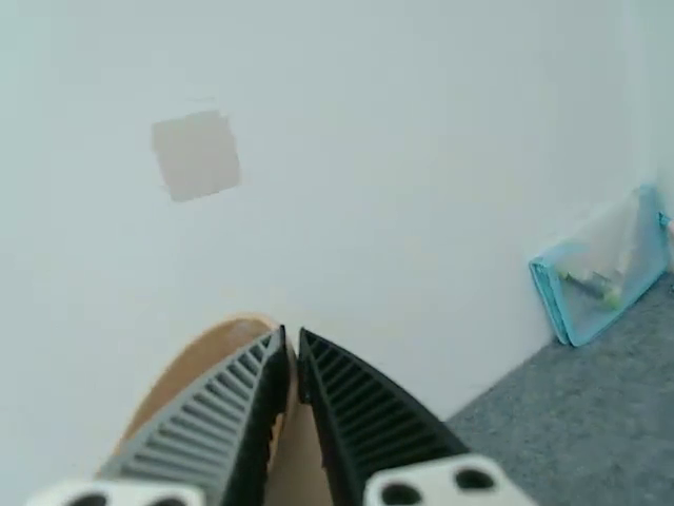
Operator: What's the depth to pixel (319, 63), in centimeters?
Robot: ~38.5 cm
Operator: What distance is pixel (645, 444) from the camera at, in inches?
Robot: ~14.2 in
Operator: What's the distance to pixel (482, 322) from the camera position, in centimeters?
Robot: ~53.3 cm
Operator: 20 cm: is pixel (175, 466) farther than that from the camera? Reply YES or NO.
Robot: NO
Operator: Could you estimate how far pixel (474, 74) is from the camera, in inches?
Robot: ~17.9 in
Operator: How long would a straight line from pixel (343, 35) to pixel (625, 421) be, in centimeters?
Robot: ~37.9 cm
